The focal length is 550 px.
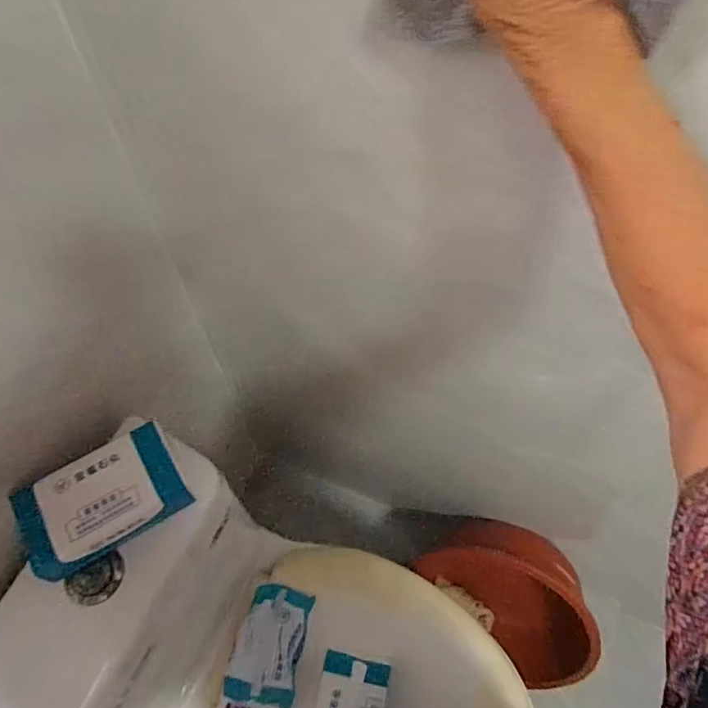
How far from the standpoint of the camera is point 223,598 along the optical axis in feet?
2.77

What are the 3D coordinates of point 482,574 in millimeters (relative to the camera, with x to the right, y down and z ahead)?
(293, 504, 1237)

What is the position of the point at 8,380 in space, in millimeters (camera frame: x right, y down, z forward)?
(-327, 25, 520)

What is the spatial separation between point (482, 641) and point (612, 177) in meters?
0.81

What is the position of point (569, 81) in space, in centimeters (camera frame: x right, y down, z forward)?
(10.3, -13.1, 26.1)

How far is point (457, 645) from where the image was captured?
86.7cm

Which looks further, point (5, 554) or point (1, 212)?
point (5, 554)

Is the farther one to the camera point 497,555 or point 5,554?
point 497,555

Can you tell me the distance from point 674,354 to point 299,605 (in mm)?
663

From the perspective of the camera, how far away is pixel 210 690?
82.9 centimetres

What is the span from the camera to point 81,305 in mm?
595

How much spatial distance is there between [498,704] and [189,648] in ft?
1.53

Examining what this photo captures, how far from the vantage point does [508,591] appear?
121.3cm

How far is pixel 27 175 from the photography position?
476mm

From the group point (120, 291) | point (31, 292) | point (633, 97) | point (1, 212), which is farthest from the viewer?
point (120, 291)

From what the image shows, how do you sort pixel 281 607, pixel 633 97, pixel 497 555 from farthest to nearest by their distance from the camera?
pixel 497 555, pixel 281 607, pixel 633 97

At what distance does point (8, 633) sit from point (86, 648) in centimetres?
10.0

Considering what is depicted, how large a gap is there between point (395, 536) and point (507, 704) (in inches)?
19.78

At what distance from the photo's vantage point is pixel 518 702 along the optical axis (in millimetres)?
803

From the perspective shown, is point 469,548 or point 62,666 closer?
point 62,666

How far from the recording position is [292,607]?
777 mm

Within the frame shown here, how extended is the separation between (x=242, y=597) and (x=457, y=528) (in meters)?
0.57

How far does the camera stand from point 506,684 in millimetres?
820
